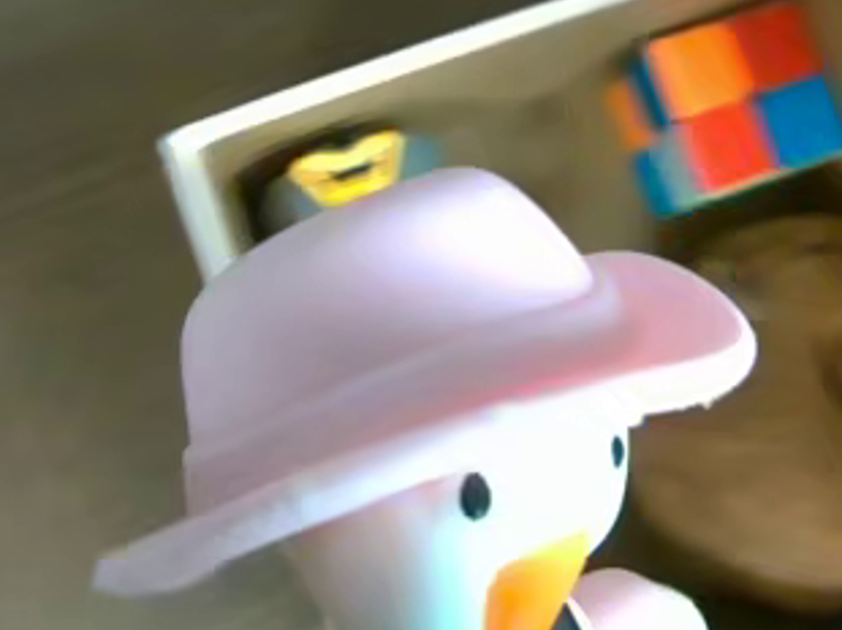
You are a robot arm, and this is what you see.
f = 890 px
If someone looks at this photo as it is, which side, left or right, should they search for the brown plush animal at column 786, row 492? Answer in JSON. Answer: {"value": "right"}
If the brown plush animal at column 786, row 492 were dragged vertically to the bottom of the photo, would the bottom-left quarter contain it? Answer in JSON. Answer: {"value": "no"}
